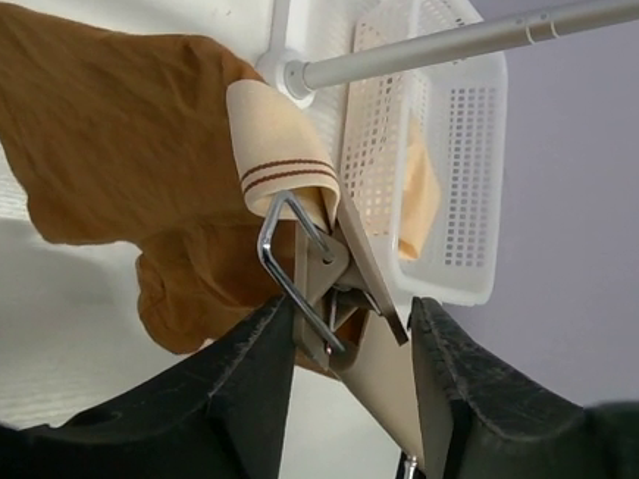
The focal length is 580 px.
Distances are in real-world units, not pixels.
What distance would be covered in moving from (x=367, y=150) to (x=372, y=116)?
36 millimetres

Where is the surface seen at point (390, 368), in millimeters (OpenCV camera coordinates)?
(23, 41, 183)

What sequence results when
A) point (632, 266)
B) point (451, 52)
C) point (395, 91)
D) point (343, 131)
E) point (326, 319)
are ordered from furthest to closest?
point (632, 266), point (343, 131), point (395, 91), point (451, 52), point (326, 319)

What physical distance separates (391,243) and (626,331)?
412mm

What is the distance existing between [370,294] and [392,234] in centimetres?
38.1

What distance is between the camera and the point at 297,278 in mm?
162

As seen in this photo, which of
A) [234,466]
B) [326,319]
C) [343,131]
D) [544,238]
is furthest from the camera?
[544,238]

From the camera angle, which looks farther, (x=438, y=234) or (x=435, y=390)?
(x=438, y=234)

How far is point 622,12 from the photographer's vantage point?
1.146ft

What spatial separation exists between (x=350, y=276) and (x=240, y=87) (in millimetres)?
66

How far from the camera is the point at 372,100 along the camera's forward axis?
1.969 feet

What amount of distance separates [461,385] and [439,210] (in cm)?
71.4

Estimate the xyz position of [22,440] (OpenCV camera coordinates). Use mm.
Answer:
(-20, 14, 41)

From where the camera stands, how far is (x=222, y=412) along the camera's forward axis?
79mm

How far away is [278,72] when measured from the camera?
20.63 inches

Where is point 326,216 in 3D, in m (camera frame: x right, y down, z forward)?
(0.002, -0.006, 0.162)

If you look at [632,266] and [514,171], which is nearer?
[632,266]

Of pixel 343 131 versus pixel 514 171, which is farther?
pixel 514 171

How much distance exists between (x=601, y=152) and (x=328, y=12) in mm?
434

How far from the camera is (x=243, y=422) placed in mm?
88

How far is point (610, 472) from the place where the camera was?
30 mm

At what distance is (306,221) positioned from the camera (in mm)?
156

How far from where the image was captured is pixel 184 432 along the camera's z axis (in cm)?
6.9
